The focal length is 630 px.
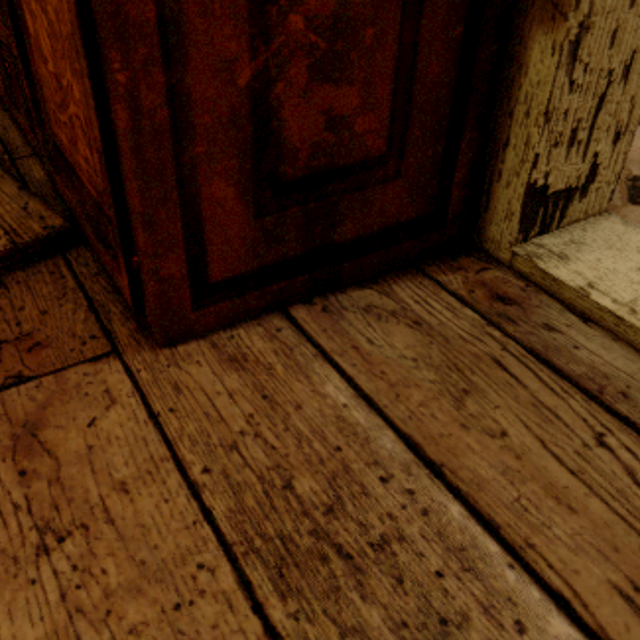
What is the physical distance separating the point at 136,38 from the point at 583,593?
69 centimetres

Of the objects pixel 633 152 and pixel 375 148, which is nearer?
pixel 375 148

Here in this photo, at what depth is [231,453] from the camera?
73 centimetres

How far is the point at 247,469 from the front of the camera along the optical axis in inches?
27.9

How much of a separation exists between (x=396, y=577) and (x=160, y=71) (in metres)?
0.57

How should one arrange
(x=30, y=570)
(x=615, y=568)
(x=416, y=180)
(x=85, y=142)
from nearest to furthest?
(x=30, y=570) → (x=615, y=568) → (x=85, y=142) → (x=416, y=180)

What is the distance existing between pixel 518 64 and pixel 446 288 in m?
0.33

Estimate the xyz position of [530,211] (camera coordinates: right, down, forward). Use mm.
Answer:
(317, -166, 1020)

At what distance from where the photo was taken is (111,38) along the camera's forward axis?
0.61m

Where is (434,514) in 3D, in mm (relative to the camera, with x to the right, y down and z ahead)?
(116, 206, 678)

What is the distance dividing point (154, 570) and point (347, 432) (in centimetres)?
27

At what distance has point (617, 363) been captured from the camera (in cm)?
88

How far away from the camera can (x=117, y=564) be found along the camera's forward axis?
2.00ft

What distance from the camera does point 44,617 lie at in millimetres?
562

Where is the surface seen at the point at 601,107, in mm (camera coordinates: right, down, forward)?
(399, -307, 971)

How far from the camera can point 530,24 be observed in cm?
88

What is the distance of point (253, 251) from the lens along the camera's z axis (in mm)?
860

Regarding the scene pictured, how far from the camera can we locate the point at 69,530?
634 mm

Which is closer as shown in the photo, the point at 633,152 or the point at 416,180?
the point at 416,180

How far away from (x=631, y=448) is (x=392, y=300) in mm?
366

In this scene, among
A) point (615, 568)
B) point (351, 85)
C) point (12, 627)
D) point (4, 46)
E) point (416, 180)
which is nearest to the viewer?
point (12, 627)

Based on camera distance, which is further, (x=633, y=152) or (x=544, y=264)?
(x=633, y=152)

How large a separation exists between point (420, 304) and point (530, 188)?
0.78 ft
